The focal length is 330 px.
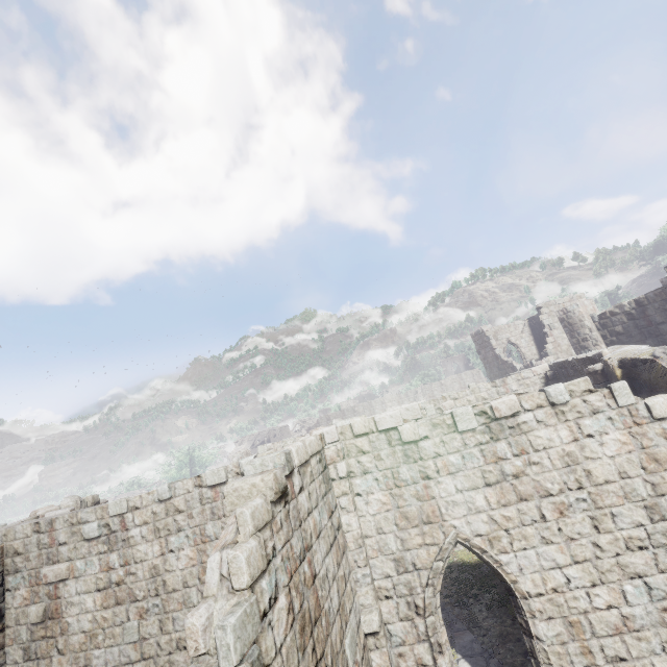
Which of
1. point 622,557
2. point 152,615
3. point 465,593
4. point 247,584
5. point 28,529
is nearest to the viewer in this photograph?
point 247,584

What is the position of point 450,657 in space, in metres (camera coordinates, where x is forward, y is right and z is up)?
(6.81, 2.40, -6.61)

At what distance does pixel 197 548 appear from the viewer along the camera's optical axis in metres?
8.21

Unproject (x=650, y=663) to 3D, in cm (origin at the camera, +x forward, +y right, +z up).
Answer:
(605, 575, -598)

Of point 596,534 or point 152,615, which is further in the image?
point 152,615

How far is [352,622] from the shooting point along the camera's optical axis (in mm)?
6254

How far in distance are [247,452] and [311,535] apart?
19.9 m

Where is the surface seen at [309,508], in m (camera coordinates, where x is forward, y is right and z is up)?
(5.88, -0.43, -3.08)

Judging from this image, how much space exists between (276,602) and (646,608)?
7045 mm

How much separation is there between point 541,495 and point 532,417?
5.07ft

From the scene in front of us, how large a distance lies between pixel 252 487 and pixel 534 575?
6.05 m

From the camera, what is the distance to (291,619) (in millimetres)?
4289

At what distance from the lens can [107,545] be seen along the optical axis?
8.75m

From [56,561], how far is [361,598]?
27.1 ft

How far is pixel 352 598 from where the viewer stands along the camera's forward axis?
6.61m

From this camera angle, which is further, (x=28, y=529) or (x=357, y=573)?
(x=28, y=529)

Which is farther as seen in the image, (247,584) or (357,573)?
(357,573)

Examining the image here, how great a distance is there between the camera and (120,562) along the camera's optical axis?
8.59 meters

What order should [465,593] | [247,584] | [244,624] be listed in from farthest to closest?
[465,593]
[247,584]
[244,624]

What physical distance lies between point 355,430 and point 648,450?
19.1 feet

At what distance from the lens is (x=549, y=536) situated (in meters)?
6.68

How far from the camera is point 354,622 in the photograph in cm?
636

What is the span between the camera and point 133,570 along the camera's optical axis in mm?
8477
